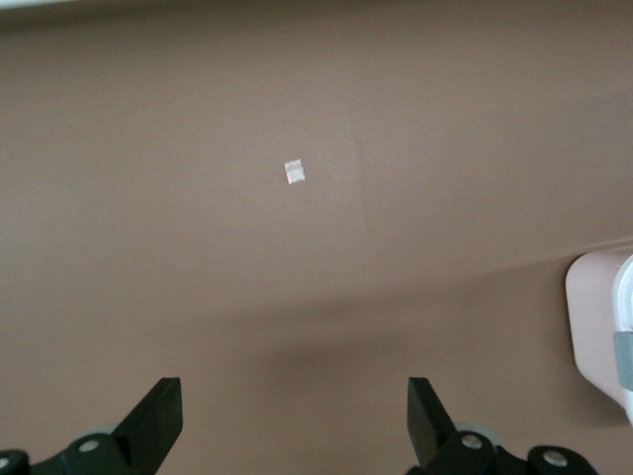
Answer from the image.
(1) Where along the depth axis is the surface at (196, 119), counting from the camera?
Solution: The distance from the camera to the surface at (196, 119) is 50.7 cm.
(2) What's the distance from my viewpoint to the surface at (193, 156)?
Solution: The depth at the surface at (193, 156) is 51.0 cm.
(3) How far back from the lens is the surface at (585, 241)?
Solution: From the look of it, the surface at (585, 241) is 51.5 cm from the camera.
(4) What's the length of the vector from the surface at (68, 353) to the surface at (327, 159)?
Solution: The Euclidean distance from the surface at (68, 353) to the surface at (327, 159) measures 45.2 cm.
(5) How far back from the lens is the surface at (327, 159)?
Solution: The range from the camera to the surface at (327, 159) is 50.9 cm.
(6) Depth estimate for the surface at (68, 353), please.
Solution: In this image, the depth of the surface at (68, 353) is roughly 53.5 cm.
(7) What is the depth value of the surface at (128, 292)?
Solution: The depth at the surface at (128, 292) is 52.8 cm.
